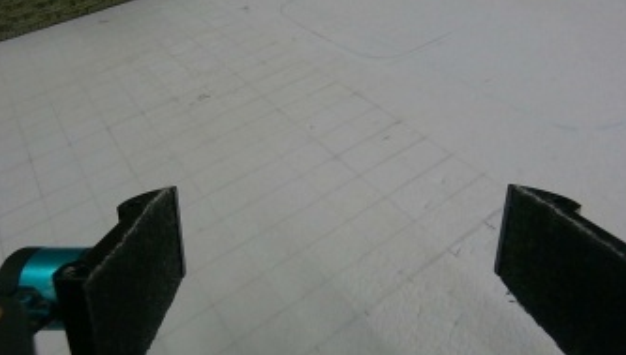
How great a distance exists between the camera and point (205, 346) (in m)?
0.151

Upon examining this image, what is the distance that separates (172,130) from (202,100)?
34 millimetres

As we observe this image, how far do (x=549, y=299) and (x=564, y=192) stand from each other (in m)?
0.133

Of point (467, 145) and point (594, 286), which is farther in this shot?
point (467, 145)

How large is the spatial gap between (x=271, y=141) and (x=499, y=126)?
0.128 m

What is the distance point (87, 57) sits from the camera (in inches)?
13.02

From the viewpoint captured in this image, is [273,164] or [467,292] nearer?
[467,292]

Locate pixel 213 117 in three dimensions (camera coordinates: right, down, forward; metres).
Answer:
(-0.063, -0.038, 0.258)

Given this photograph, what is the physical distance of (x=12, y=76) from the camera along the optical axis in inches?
12.50

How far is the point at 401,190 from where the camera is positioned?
0.203m

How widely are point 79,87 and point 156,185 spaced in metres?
0.139

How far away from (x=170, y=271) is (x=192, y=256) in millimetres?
90

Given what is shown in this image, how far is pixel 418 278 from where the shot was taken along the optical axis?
16.7 centimetres

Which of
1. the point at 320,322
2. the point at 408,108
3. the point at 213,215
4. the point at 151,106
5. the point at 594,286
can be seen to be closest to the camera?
the point at 594,286

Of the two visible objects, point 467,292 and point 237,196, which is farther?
point 237,196

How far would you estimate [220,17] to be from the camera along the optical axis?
366 mm

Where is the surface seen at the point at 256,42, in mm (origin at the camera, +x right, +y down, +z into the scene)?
(-45, -107, 327)

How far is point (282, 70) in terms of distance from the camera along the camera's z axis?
0.961ft

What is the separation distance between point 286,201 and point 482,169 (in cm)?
10.0

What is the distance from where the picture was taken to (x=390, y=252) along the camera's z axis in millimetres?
177

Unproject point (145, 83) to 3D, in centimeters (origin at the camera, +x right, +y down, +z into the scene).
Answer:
(-12.2, -6.8, 29.4)

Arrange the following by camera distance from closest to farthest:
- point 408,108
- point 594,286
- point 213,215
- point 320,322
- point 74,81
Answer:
1. point 594,286
2. point 320,322
3. point 213,215
4. point 408,108
5. point 74,81

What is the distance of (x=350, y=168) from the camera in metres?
0.217
